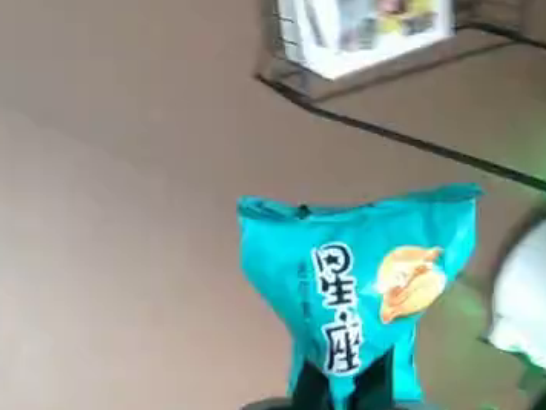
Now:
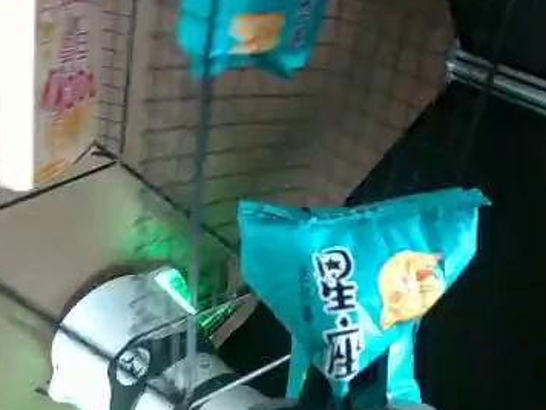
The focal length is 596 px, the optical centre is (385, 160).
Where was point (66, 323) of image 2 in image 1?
[507, 270]
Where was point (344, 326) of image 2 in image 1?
moved
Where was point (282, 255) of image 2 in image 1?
moved
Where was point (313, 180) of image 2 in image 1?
out of view
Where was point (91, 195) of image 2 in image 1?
[521, 133]
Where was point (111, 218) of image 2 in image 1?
[537, 156]
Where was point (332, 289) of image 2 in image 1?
moved
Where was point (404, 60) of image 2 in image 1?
out of view
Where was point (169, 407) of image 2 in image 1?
out of view
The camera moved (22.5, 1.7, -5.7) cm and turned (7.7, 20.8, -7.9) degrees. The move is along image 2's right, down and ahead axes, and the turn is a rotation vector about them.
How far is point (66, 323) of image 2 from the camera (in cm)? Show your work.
Same point in image 1: (507, 270)
Lens distortion: small
With the camera's turn undone = (507, 270) rotated by (-7.7, -20.8, 7.9) degrees = (266, 357)
Shift in x = 266 - 66 = 200 px
Pixels from centre = 266 - 385 = -119 px
Depth = (focal length × move right - pixels from centre × move ahead) / shift = (596 × 22.5 - (-119) × (-5.7)) / 200 = (13410 - 678.3) / 200 = 12731.7 / 200 = 63.7 cm
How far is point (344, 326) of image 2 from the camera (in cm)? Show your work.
Same point in image 1: it moved, so can't triangulate
Estimated depth ≈ 12.2 cm
